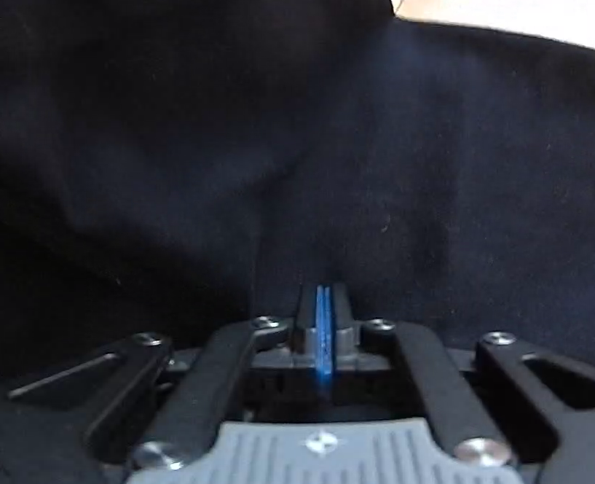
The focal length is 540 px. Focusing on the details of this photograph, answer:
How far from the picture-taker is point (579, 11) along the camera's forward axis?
222mm

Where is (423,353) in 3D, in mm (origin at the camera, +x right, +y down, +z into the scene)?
(20, 18, 86)

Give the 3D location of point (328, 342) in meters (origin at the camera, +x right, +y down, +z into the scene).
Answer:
(0.006, 0.020, 0.105)

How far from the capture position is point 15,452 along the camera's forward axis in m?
0.06

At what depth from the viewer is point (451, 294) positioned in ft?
0.51

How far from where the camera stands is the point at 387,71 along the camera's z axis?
20.1cm

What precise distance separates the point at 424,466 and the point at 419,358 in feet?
0.10

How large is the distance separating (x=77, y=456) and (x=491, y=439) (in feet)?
0.16

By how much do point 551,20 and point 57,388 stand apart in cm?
25.0

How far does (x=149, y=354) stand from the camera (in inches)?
3.40

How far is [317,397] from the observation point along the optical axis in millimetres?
96

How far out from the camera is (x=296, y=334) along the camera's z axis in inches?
4.15

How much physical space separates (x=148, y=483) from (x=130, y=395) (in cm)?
2.4

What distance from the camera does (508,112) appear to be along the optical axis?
176 millimetres

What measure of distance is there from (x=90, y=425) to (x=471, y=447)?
0.154 ft

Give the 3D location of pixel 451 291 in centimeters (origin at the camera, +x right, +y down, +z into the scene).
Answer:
(4.5, 1.5, 15.6)

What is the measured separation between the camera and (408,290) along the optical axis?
0.16m
